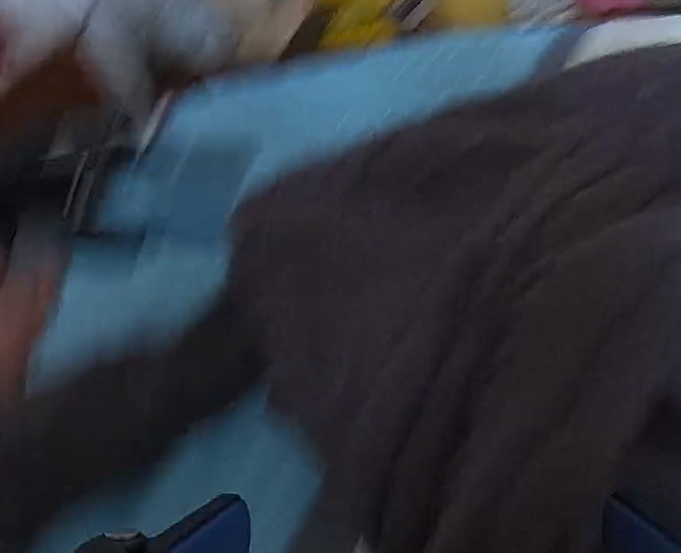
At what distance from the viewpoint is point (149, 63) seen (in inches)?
78.45

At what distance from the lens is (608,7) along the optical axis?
5.074ft

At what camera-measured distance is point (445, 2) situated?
1552 mm

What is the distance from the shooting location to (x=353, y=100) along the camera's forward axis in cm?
60.4

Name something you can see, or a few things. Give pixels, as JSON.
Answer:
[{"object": "sweater", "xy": [563, 294]}]

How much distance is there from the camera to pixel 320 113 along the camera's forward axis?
2.008 ft

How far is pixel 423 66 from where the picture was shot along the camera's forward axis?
59.8cm

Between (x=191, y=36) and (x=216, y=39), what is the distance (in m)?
0.083

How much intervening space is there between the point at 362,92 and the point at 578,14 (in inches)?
49.96

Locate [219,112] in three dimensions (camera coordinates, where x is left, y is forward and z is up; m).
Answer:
(0.138, 0.709, 0.186)

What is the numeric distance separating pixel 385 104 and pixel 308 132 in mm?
76

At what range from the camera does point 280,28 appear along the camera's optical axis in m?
1.732

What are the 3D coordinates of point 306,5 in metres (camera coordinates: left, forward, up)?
(0.116, 1.784, 0.797)

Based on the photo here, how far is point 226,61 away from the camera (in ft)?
6.248
